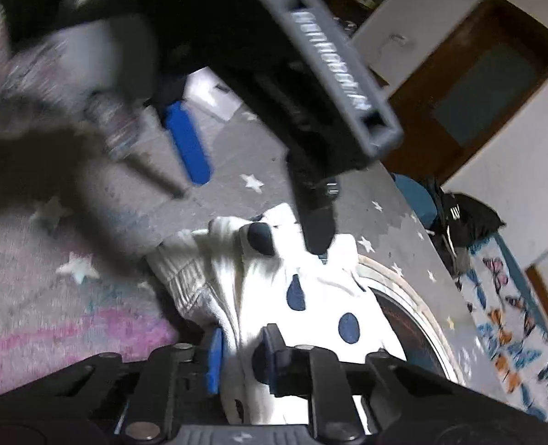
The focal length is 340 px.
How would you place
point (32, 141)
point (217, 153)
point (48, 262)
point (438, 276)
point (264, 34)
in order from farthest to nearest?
point (438, 276) > point (217, 153) > point (32, 141) > point (48, 262) > point (264, 34)

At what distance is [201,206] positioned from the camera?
0.239 meters

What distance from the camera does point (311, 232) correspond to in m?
0.130

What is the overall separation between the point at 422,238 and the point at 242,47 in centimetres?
54.7

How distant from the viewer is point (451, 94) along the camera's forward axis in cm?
235.2

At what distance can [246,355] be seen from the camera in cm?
12.6

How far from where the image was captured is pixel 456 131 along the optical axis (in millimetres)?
2271

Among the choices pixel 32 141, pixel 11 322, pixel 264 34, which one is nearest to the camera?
pixel 264 34

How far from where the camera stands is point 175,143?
0.189 metres

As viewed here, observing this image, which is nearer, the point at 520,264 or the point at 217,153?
the point at 217,153

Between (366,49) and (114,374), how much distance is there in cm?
324.2

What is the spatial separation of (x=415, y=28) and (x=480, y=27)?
23.18 inches

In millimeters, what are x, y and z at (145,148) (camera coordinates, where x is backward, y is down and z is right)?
(-242, -58, -96)

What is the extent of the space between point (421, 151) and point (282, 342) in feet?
8.640

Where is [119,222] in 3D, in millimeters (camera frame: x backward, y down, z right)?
(-183, -1, -89)

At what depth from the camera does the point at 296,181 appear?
119 mm

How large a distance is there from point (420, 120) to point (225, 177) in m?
2.625

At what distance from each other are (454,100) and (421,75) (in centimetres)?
32.2

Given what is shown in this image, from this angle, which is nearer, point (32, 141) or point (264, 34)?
point (264, 34)

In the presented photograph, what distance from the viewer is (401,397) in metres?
0.063

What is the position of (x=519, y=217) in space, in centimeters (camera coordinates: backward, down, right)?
(-171.9, -6.3, 154.1)

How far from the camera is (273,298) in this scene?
14.8cm

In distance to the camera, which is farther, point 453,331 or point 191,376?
point 453,331
